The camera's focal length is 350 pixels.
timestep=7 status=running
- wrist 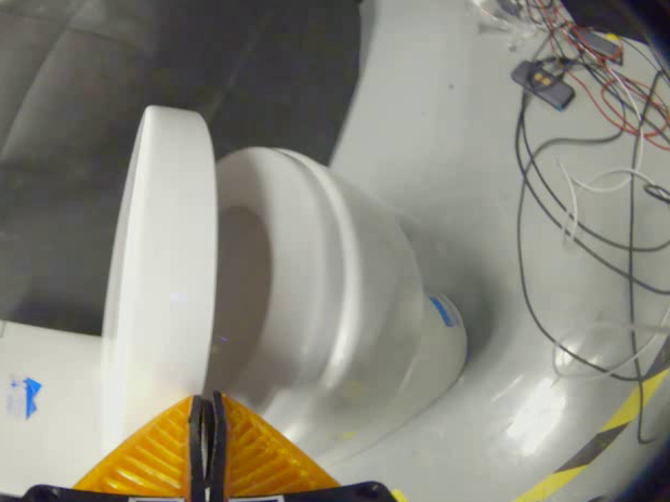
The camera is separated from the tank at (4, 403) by 0.260 m.
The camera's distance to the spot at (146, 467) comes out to 0.074 m.
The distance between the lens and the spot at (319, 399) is 0.169 m.
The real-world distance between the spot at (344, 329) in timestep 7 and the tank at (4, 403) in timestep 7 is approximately 0.453 m.
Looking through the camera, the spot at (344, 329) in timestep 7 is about 0.172 m away.
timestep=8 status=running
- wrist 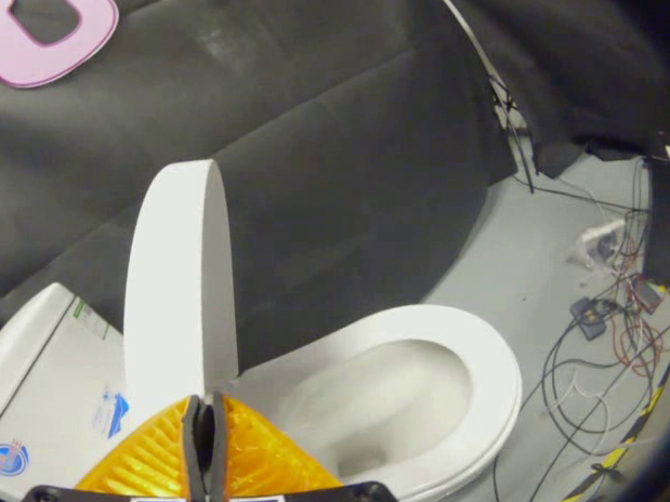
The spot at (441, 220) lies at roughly 0.902 m from the camera.
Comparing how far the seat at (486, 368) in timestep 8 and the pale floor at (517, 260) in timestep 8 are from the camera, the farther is the pale floor.
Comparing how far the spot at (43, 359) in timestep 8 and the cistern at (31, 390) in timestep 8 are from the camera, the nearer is the cistern at (31, 390) in timestep 8.
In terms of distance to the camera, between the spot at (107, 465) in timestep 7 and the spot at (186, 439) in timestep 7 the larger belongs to the spot at (186, 439) in timestep 7.
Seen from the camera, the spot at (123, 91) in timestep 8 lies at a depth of 0.448 m.
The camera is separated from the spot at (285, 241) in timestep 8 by 0.677 m.
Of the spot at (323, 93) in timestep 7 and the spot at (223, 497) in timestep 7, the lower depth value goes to the spot at (223, 497) in timestep 7.
